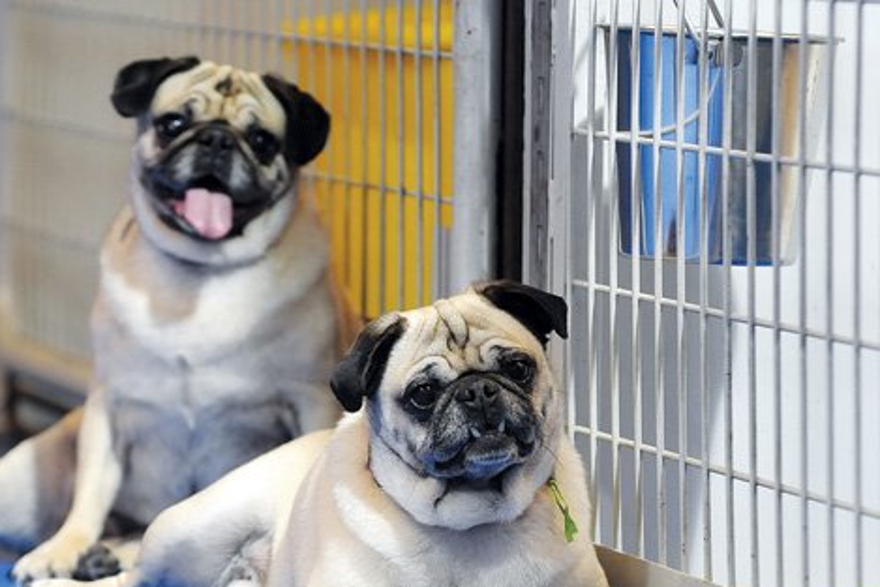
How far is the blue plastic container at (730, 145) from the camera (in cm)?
460.6
